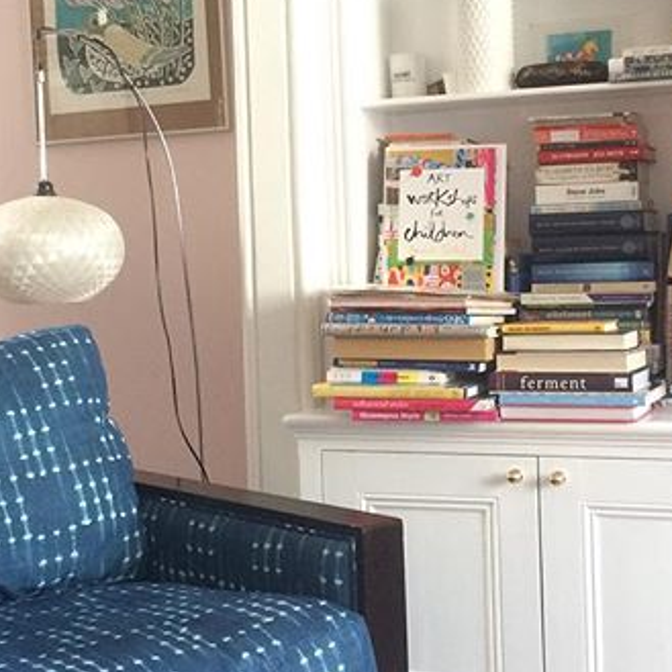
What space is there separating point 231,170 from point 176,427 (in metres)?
0.62

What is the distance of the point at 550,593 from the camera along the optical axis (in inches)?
102

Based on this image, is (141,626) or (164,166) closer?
(141,626)

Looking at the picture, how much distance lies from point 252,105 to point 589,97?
2.18ft

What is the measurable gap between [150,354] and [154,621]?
160 centimetres

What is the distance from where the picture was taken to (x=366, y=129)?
2951 millimetres

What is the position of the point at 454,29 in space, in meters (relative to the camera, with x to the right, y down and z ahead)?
(0.24, -0.61, 2.99)

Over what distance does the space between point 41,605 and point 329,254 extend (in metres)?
0.98

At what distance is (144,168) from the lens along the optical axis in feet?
11.6

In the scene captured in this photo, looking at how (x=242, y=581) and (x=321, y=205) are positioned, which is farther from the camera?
(x=321, y=205)

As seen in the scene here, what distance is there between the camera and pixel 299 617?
6.68ft

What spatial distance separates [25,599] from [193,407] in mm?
1350

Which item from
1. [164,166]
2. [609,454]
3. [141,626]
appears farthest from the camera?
[164,166]

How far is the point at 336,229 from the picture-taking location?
287 centimetres

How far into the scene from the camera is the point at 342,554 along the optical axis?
7.08 feet

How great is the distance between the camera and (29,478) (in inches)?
88.3

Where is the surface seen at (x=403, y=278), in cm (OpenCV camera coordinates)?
(13, -11, 290)

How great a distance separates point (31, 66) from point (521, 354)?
1645 mm

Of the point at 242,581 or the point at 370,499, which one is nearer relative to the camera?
the point at 242,581

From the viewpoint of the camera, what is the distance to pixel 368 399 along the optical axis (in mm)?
2646

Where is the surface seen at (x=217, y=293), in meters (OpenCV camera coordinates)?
(-0.28, -0.10, 3.48)

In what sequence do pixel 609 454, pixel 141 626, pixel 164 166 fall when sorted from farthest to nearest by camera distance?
pixel 164 166
pixel 609 454
pixel 141 626

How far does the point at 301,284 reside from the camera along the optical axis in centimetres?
280
